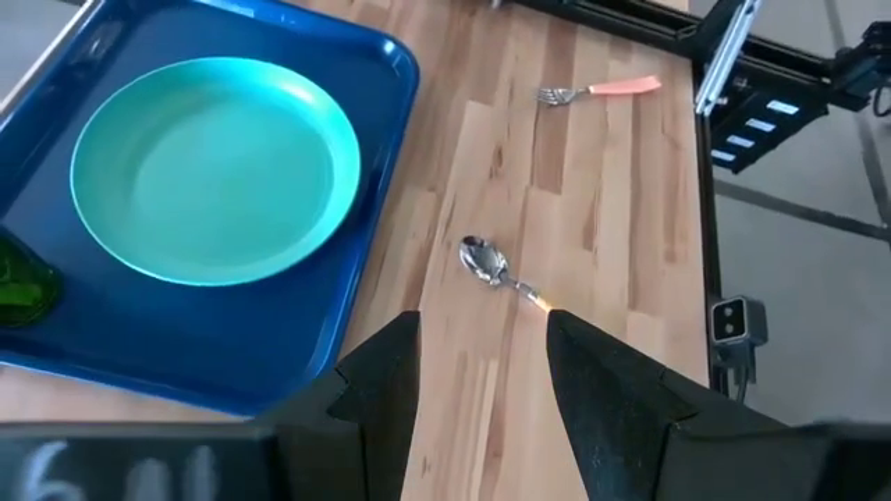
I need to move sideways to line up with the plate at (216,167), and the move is 0.248 meters left.
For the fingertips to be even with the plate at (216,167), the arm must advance 0.362 meters.
